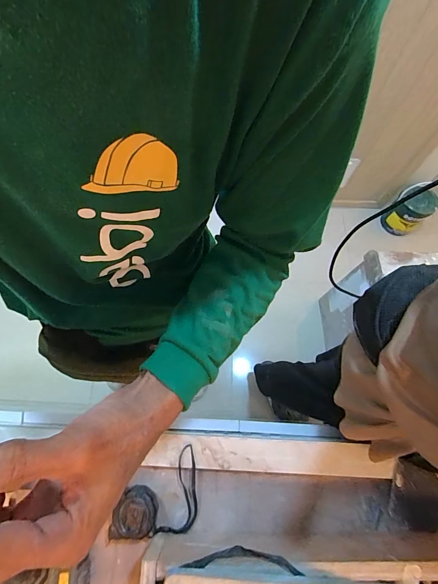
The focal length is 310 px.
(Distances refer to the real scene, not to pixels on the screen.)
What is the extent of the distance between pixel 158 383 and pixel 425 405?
0.340m

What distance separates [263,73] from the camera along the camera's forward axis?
0.507 feet

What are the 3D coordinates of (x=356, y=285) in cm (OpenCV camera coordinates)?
(49.6, -3.0, 114.5)

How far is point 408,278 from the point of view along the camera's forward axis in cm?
51.0

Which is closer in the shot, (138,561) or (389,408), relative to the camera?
(389,408)

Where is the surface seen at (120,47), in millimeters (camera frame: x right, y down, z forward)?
(-46, -114, 134)

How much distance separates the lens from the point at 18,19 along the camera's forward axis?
113 mm

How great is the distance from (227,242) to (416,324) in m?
0.289

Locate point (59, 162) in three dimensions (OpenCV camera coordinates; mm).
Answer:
(-95, -77, 173)

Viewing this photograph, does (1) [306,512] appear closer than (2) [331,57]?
No

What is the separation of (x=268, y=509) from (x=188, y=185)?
51.8 centimetres

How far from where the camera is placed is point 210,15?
134mm

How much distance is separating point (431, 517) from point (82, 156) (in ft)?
2.158

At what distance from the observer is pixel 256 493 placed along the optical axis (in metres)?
0.523

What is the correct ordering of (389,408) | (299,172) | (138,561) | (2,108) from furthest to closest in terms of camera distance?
(138,561), (389,408), (299,172), (2,108)

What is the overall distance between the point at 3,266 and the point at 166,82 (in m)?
0.202

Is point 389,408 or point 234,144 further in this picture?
point 389,408

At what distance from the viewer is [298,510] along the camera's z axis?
516mm

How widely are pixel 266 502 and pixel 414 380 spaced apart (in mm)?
299

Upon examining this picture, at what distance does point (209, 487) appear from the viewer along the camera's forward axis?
1.732ft

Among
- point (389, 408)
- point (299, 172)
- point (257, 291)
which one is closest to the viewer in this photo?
point (299, 172)

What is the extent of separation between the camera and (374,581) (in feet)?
1.353

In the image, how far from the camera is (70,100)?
0.144 metres
